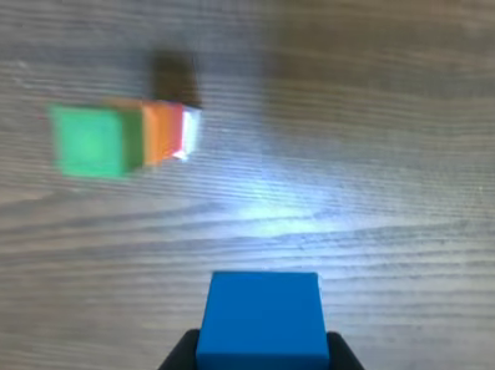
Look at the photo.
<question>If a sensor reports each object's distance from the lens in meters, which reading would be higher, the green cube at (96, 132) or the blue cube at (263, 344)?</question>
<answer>The green cube.</answer>
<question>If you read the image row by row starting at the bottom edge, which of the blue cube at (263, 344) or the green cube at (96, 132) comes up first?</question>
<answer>The blue cube.</answer>
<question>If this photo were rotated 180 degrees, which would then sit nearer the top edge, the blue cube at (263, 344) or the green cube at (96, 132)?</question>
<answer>The blue cube.</answer>
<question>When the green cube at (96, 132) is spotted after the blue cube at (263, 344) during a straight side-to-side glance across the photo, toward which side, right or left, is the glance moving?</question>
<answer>Left.</answer>
